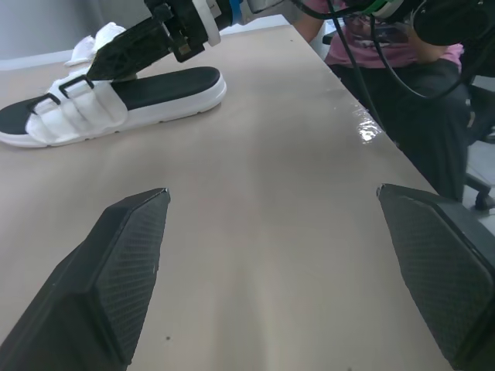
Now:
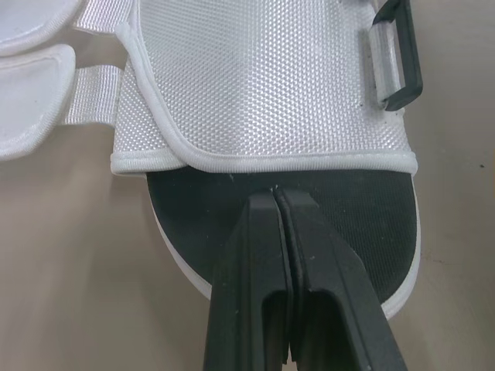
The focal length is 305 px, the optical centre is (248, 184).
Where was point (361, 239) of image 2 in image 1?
out of view
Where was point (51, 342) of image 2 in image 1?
out of view
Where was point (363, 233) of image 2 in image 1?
out of view
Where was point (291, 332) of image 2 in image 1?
on the gripper
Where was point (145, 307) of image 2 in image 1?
out of view
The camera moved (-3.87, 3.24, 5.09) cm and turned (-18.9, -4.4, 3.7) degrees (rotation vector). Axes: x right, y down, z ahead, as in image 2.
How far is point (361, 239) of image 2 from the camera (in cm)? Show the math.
Same point in image 1: out of view, so can't triangulate
Depth ≈ 9.9 cm
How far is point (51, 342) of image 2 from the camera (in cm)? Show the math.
Same point in image 1: out of view, so can't triangulate
Depth ≈ 11.9 cm
